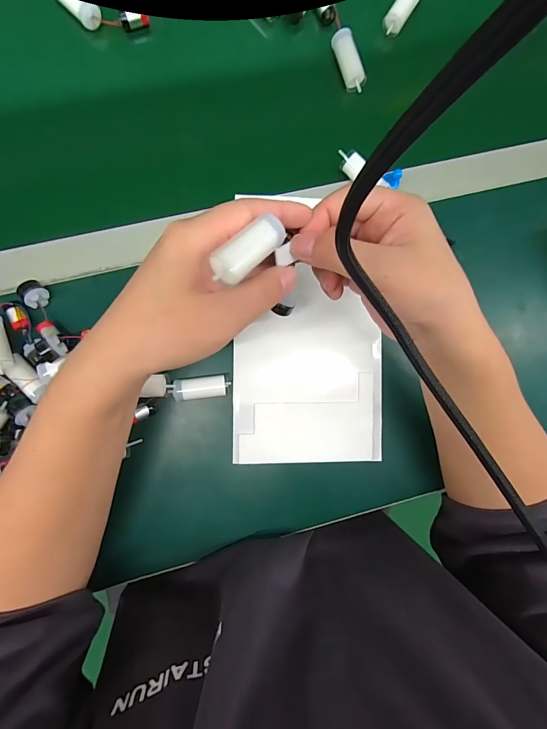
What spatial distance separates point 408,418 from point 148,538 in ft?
0.91

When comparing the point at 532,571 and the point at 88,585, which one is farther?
the point at 88,585

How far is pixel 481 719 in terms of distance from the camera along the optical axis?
0.589 ft

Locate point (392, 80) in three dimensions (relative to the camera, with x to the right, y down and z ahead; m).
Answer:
(0.135, -0.323, 0.394)

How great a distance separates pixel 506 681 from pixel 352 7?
597 millimetres

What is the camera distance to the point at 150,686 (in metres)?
0.22

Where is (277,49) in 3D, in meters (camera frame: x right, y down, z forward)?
(0.004, -0.356, 0.392)

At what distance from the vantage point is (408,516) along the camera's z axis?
41.7 cm

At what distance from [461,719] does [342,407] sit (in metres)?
0.23

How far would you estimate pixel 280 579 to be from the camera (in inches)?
10.86

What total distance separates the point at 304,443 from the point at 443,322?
0.19m

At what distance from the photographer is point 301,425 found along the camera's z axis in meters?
0.35

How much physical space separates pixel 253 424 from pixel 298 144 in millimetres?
367

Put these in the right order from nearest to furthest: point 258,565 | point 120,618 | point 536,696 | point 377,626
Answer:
1. point 536,696
2. point 377,626
3. point 258,565
4. point 120,618

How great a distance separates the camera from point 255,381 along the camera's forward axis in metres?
0.34

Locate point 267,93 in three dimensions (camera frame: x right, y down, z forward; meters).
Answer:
(-0.008, -0.330, 0.423)

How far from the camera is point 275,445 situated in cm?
35.0

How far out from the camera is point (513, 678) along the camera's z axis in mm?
200

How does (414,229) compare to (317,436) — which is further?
(317,436)

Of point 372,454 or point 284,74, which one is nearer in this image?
point 372,454

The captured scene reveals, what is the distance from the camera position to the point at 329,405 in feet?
1.16

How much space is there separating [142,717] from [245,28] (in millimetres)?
604

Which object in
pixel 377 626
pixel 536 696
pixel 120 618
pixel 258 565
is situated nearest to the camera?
pixel 536 696
